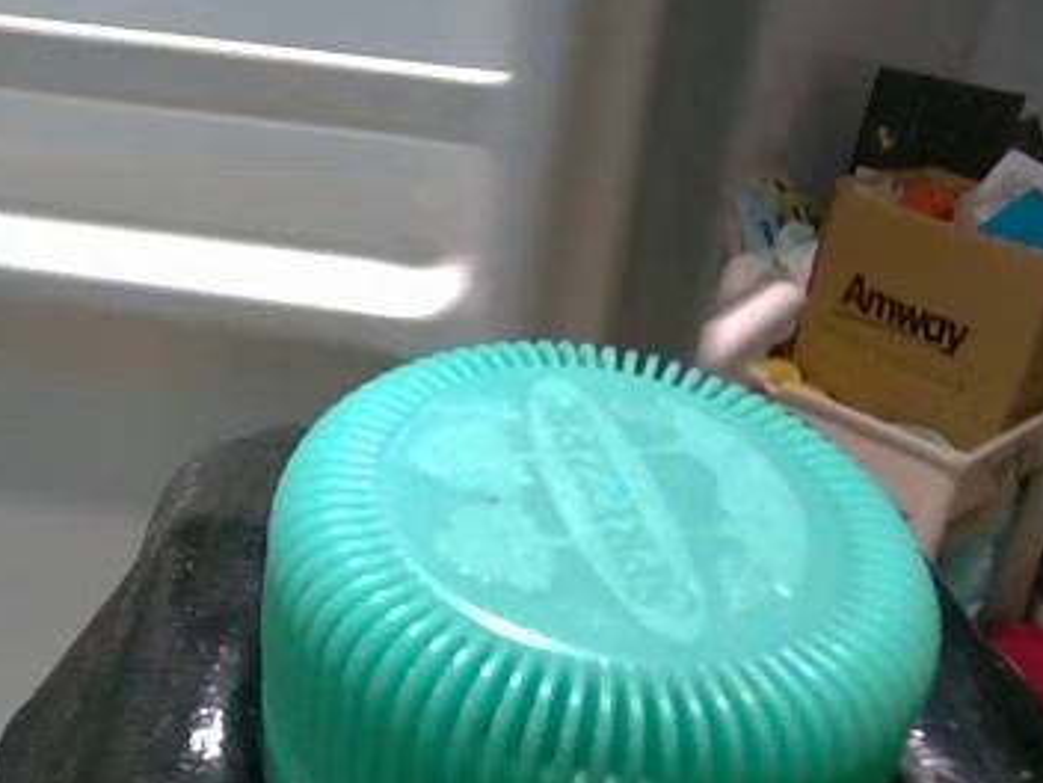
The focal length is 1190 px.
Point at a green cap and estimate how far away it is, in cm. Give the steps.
Location: (602, 627)
Edges: (265, 671), (931, 671)
Size in the image = 931 - 265 = 666 px
Real size ~ 3.5 cm
Distance from the camera = focal length * real size / size in the image = 1190 * 3.5 / 666 = 6.3 cm
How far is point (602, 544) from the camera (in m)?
0.061
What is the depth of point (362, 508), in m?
0.062
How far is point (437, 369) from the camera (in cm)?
7.2
